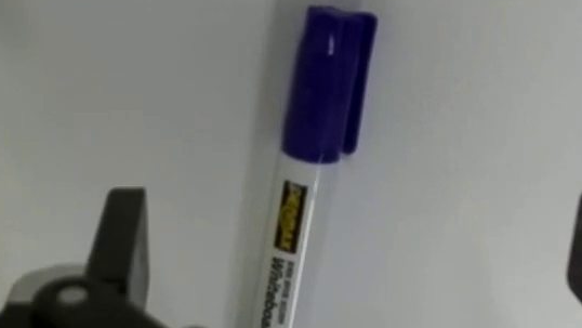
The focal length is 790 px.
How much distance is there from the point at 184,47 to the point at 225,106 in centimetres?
1.9

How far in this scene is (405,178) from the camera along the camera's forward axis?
0.222 metres

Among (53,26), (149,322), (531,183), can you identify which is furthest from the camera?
(531,183)

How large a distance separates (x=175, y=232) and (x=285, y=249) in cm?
3.1

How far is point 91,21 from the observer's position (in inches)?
7.66

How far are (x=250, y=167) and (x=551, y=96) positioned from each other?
0.082m

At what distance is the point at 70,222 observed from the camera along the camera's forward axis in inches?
8.43

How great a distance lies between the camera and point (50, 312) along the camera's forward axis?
0.361ft

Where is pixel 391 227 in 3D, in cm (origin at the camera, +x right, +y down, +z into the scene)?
(2.7, 1.8, 22.7)

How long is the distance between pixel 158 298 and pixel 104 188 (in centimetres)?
3.7

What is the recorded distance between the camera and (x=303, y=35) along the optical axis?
0.646 ft

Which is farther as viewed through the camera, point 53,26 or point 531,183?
point 531,183

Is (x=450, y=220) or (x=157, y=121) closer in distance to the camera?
(x=157, y=121)

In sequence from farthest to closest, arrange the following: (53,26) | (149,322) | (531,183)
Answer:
(531,183) → (53,26) → (149,322)

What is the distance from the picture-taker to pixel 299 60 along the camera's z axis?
0.198m

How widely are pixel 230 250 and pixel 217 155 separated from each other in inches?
1.14

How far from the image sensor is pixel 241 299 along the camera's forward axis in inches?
9.06

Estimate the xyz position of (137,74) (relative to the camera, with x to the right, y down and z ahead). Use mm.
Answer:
(-40, -23, 201)

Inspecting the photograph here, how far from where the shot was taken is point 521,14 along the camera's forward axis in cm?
20.9

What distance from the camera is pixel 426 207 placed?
22.6 centimetres

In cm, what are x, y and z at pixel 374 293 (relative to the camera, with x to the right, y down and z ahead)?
(2.4, 3.7, 23.5)

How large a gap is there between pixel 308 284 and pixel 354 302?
0.051 feet
